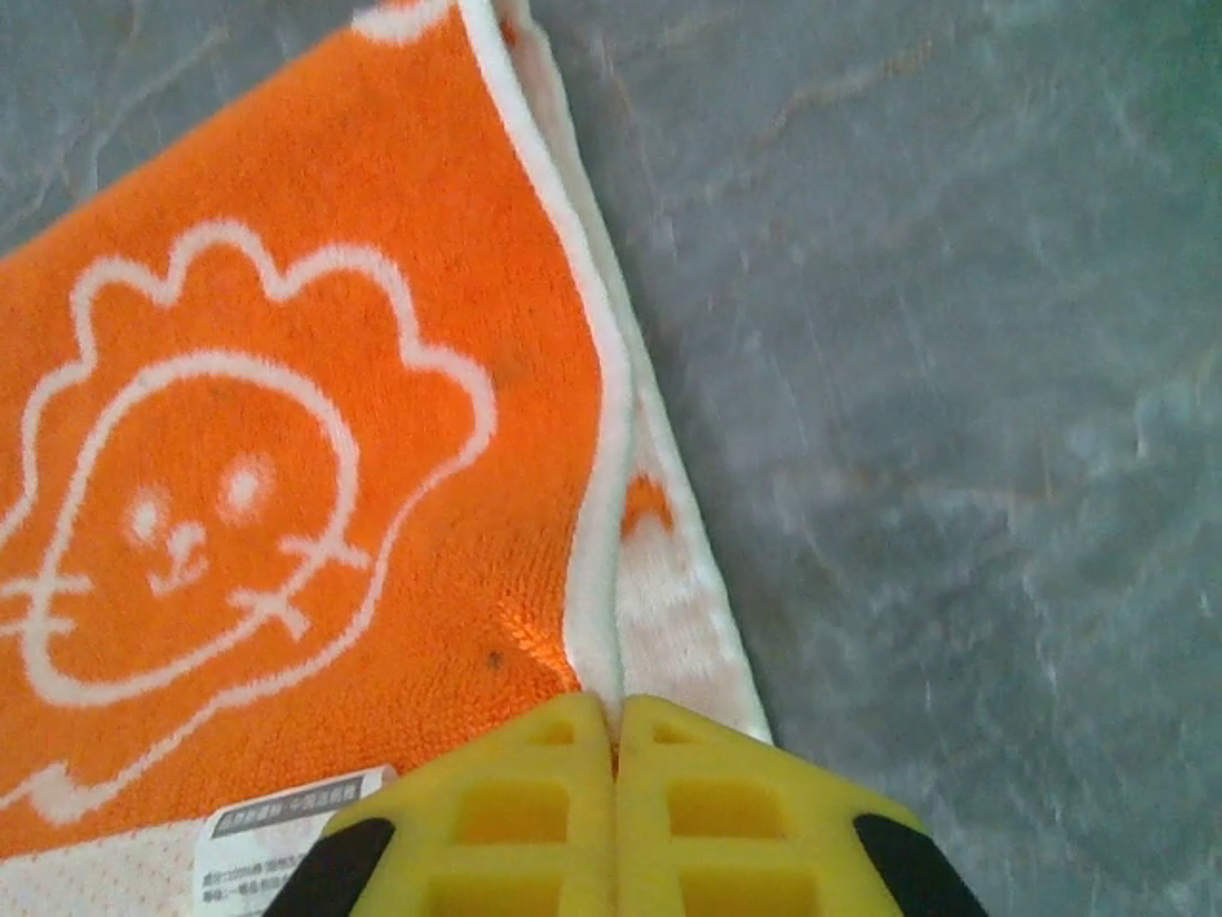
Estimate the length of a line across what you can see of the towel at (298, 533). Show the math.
True size ≈ 16.4 cm
Opposite edges: (181, 141), (368, 767)
Apparent size = √((368 - 181)² + (767 - 141)²) = 653 px
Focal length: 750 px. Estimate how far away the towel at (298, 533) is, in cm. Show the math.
Depth = focal length · true size / apparent size = 750 · 16.4 / 653 = 18.8 cm
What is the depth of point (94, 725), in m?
0.196
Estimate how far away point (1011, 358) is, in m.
0.139
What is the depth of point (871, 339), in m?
0.147
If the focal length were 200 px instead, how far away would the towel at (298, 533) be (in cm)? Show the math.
Depth = focal length · true size / apparent size = 200 · 16.4 / 653 = 5.0 cm
